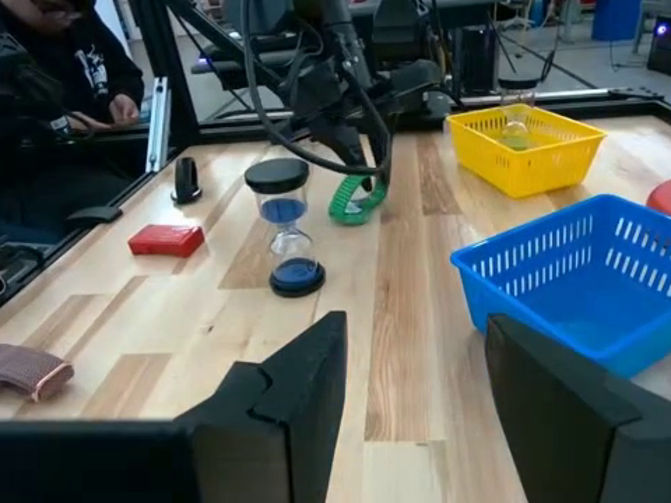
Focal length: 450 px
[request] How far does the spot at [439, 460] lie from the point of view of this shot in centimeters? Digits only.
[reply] 23
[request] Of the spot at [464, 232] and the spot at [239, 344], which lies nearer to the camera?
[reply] spot at [239, 344]
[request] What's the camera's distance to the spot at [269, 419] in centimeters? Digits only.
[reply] 6
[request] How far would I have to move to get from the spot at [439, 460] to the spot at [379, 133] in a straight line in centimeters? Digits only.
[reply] 30
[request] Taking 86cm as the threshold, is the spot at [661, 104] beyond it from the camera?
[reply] no
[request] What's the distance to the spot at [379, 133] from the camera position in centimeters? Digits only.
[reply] 43
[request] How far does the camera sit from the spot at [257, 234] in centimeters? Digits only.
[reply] 47
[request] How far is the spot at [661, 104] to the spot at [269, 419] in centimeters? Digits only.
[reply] 79
